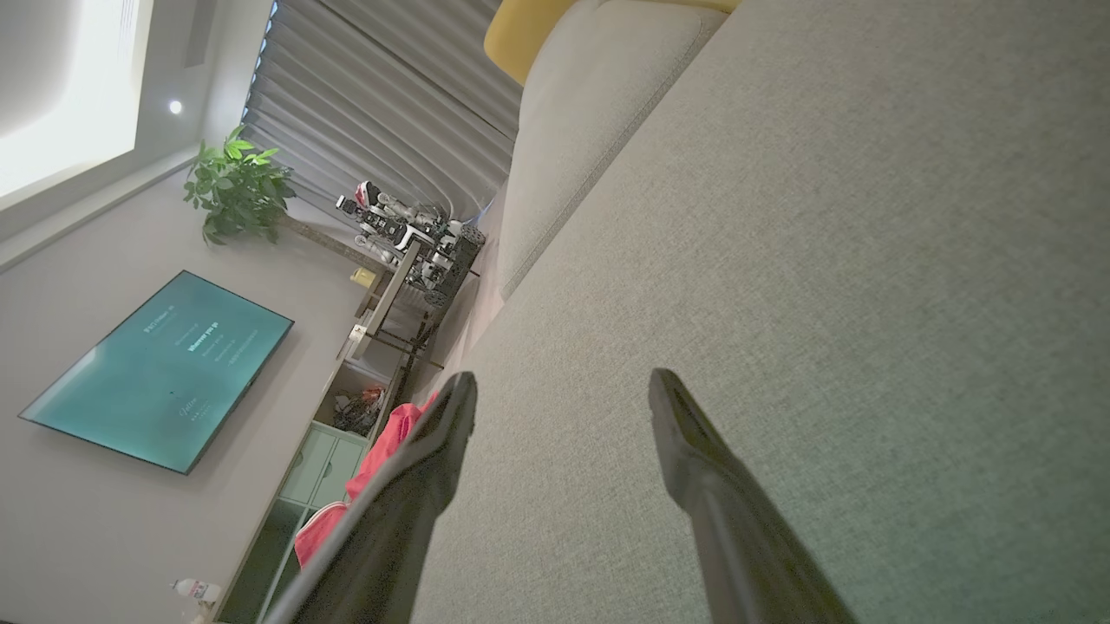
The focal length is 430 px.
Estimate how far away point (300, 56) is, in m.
3.074
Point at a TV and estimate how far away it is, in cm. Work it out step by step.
Location: (144, 399)
Opposite edges: (108, 335), (226, 417)
Apparent span = √((226 − 108)² + (417 − 335)²) = 144 px
Real span ≈ 70.5 cm
Distance = focal length × real span / apparent span = 430 × 70.5 / 144 = 210.5 cm
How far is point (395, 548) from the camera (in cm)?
6.3
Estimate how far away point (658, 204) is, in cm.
29.3
